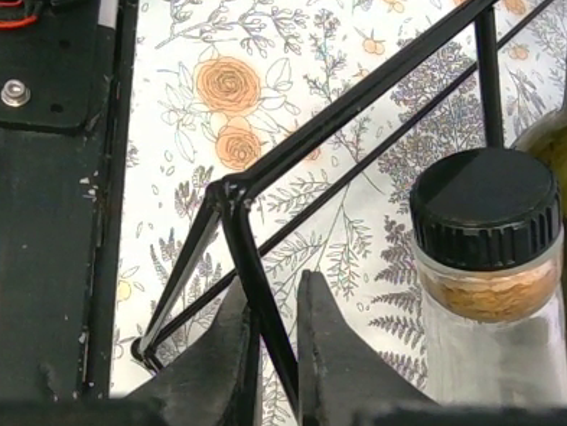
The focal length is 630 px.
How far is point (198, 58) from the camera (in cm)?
36.7
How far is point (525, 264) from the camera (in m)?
0.117
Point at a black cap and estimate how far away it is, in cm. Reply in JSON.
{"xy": [484, 195], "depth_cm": 11.9}
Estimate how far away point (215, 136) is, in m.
0.352
